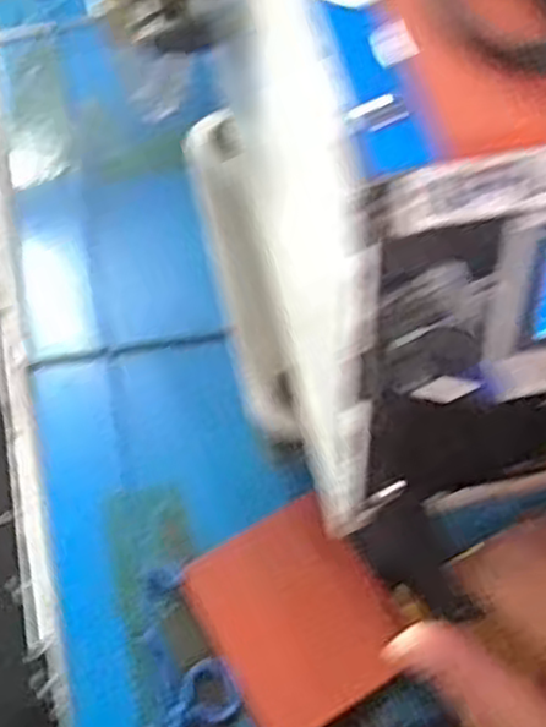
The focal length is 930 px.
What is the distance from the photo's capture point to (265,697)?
42.2cm

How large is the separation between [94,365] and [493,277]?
0.975ft

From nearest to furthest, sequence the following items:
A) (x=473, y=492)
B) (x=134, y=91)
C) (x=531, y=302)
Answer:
(x=531, y=302) < (x=473, y=492) < (x=134, y=91)

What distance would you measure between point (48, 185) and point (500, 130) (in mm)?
402

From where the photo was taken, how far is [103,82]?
582mm

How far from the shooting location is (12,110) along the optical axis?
597 mm

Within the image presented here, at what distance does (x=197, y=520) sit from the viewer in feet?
1.493

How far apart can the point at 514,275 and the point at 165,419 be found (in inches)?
10.49

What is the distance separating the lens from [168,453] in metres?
0.475

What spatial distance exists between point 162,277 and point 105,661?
0.665 feet

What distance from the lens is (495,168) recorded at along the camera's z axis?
0.735ft

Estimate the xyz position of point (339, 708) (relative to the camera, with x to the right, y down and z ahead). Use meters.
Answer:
(0.029, 0.152, 0.420)

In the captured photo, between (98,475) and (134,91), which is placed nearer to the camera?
(98,475)

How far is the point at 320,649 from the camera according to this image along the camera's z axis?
42.7 cm

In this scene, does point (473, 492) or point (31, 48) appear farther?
point (31, 48)

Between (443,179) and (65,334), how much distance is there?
1.087 ft

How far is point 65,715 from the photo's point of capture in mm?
428

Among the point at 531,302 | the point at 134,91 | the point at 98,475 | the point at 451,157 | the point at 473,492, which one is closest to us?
the point at 451,157

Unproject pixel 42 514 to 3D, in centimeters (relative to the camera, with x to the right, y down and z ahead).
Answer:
(-11.8, 7.7, 47.5)

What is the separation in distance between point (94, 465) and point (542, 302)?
0.284 metres

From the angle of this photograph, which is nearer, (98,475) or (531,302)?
(531,302)

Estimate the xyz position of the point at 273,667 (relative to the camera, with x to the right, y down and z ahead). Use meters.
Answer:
(0.000, 0.136, 0.425)

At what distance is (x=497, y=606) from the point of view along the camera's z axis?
30.1 cm
